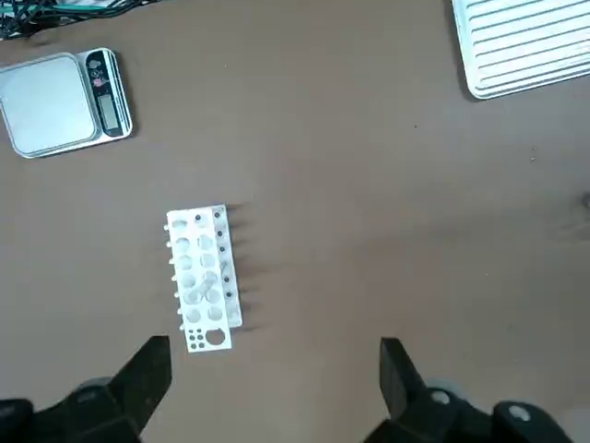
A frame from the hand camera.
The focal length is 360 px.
Figure out the length of the rack. Answer: About 8.6 in
